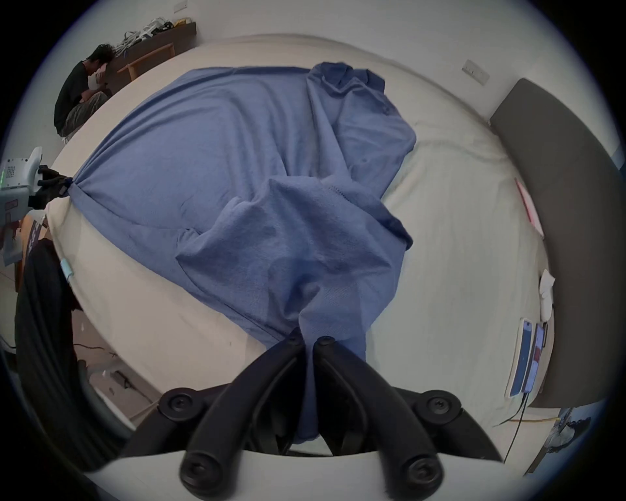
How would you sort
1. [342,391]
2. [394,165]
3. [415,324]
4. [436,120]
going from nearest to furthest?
[342,391], [415,324], [394,165], [436,120]

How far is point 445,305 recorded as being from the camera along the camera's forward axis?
0.572 ft

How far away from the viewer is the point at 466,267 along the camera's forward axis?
0.629ft

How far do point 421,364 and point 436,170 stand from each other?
289 mm

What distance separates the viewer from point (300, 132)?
0.22m

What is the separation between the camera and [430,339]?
0.541 feet

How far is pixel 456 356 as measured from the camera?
157 millimetres

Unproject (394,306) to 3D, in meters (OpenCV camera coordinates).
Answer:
(0.084, 0.057, 0.173)

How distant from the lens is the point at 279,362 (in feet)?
0.23

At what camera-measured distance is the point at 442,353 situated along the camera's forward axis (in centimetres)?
16.0

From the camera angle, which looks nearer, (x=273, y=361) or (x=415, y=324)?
(x=273, y=361)

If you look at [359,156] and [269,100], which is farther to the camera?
[269,100]

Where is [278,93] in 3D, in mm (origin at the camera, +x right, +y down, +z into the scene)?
(-60, -271, 240)

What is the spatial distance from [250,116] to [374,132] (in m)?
0.19

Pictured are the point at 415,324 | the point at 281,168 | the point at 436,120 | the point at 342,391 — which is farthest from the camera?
the point at 436,120

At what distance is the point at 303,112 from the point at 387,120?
0.15 meters

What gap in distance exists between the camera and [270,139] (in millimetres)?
208

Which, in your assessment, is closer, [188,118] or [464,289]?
[464,289]

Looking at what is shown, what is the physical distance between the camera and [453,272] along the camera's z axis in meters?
0.19

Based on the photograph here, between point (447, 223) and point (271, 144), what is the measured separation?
0.26m

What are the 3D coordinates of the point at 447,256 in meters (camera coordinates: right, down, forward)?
(0.167, 0.007, 0.192)

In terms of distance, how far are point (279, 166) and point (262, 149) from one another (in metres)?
0.04

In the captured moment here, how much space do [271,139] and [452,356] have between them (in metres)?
0.35
